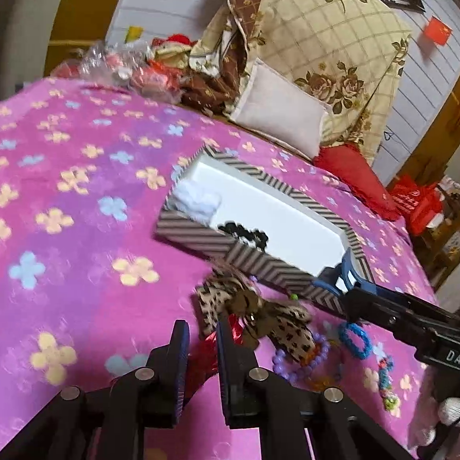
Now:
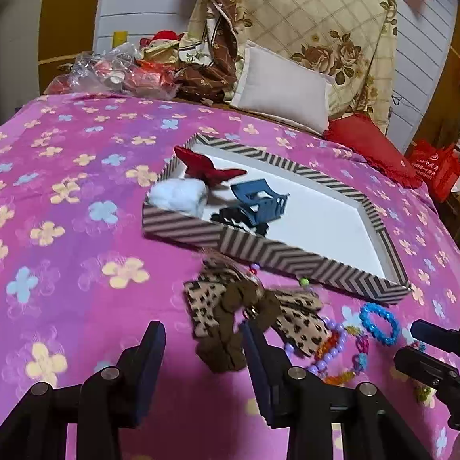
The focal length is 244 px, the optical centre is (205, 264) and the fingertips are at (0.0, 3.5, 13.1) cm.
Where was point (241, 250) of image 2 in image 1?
[245, 262]
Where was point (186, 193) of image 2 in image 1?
[206, 203]
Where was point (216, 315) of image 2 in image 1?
[220, 319]
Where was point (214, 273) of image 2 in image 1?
[220, 281]
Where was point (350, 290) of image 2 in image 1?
[332, 308]
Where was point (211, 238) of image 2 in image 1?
[220, 249]
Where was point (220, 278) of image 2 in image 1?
[224, 286]
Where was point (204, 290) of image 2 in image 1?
[213, 295]
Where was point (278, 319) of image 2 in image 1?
[273, 327]
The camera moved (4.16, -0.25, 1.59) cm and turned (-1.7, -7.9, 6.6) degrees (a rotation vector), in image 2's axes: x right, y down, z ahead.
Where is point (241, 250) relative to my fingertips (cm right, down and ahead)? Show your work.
In image 1: (245, 262)
Lens distortion: small
Without the rotation = (245, 262) rotated by (1.7, 7.9, -6.6) degrees = (280, 248)
Disparity in x = 280 - 241 = 39 px
Pixels from centre = 280 - 205 = 75 px
Depth = (focal length * move right - pixels from centre * move ahead) / disparity = (244 * 4.16 - 75 * 1.59) / 39 = (1015.04 - 119.25) / 39 = 895.79 / 39 = 23.0 cm
Right of the camera = (x - centre x) * depth / focal length = (241 - 205) * 23.0 / 244 = 3.4 cm
Down from the camera = (y - centre y) * depth / focal length = (250 - 264) * 23.0 / 244 = -1.3 cm
Offset = (right, down, depth) - fingertips = (3.4, -1.3, 23.0) - (0.0, 3.5, 13.1) = (3.4, -4.8, 9.9) cm
Between the fingers? no
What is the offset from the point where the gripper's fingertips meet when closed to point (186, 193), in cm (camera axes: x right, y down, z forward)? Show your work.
In image 1: (206, 203)
Lens distortion: small
Without the rotation = (206, 203) rotated by (1.7, 7.9, -6.6) degrees = (232, 193)
Disparity in x = 232 - 186 = 46 px
Pixels from centre = 232 - 205 = 27 px
Depth = (focal length * move right - pixels from centre * move ahead) / disparity = (244 * 4.16 - 27 * 1.59) / 46 = (1015.04 - 42.93) / 46 = 972.11 / 46 = 21.1 cm
Right of the camera: about -1.7 cm
Down from the camera: about -6.4 cm
Offset = (right, down, depth) - fingertips = (-1.7, -6.4, 21.1) - (0.0, 3.5, 13.1) = (-1.7, -9.9, 8.0) cm
Between the fingers? no
